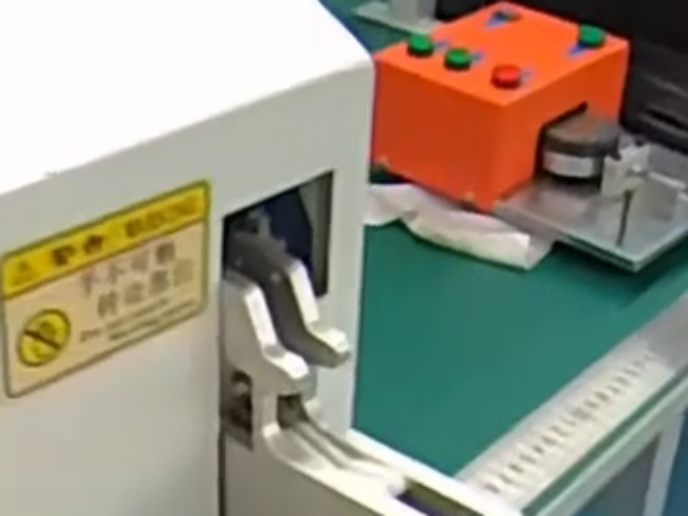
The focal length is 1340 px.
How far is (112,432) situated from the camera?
45.0 centimetres

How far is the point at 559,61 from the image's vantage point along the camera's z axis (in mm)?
904

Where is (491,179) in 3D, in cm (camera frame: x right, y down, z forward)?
(9.3, -5.0, 84.8)

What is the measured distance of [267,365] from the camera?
45.8 centimetres

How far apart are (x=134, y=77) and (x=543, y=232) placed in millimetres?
474

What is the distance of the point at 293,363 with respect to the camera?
0.453 metres

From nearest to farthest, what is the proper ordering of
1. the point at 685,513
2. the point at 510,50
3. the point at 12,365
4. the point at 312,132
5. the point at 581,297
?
the point at 12,365, the point at 312,132, the point at 581,297, the point at 510,50, the point at 685,513

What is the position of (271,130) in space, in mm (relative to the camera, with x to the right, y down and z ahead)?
(-24, -42, 445)

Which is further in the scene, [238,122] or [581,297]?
[581,297]

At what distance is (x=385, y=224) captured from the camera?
87.5 cm

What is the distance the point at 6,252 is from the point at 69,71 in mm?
64

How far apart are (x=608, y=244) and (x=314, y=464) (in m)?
0.408

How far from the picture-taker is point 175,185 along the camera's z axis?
0.419m

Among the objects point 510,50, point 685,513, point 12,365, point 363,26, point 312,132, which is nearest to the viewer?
point 12,365

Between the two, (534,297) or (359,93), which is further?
(534,297)

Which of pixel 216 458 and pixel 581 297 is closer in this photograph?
pixel 216 458

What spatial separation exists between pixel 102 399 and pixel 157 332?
1.09 inches

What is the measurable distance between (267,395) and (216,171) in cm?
8.4

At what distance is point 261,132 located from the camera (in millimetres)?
442

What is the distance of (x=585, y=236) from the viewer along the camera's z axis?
2.751 feet

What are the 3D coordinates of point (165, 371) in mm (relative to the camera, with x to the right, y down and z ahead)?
(-60, 38, 454)

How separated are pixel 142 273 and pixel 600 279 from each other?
18.52 inches

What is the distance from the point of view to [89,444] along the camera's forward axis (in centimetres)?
44.3
